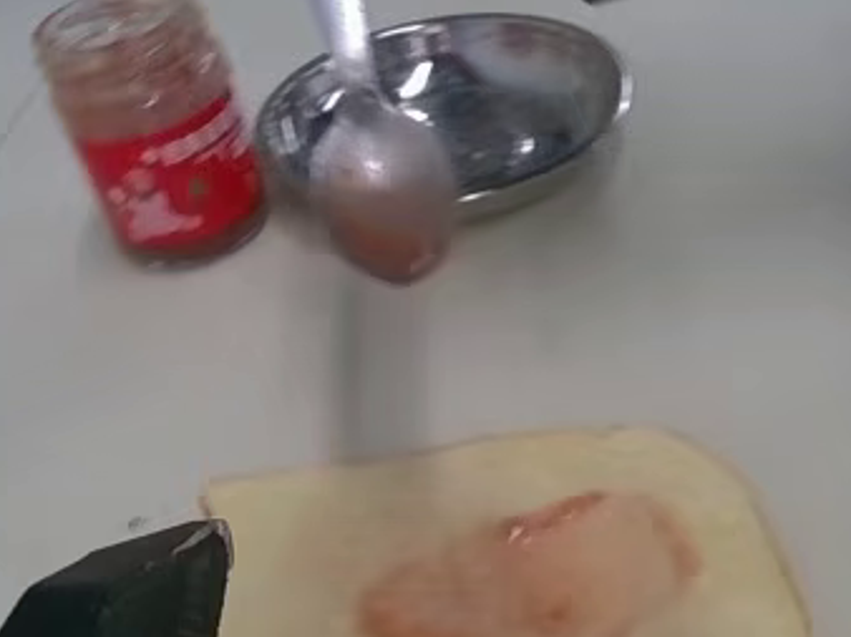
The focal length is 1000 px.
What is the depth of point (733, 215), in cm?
33.5
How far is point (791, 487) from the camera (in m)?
0.251
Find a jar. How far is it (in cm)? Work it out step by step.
Pixel: (134, 66)
Opposite edges: (79, 156), (232, 91)
Span in pixels = sqrt((232 - 79)^2 + (156 - 91)^2) = 166 px
True span: about 5.4 cm
Distance from the camera = focal length * true span / span in pixels = 1000 * 5.4 / 166 = 32.5 cm
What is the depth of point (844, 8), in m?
0.430
